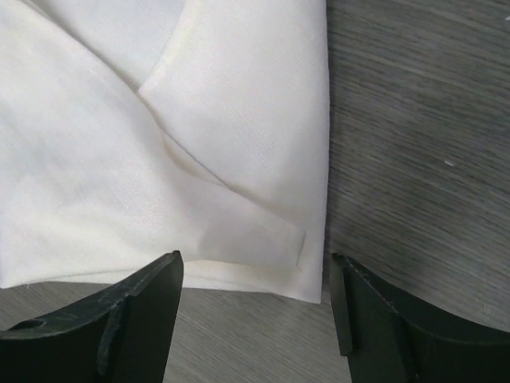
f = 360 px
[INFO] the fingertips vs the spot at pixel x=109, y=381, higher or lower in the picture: higher
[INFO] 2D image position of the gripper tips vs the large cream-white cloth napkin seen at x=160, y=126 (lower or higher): lower
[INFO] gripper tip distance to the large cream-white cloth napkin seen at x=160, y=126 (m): 0.114
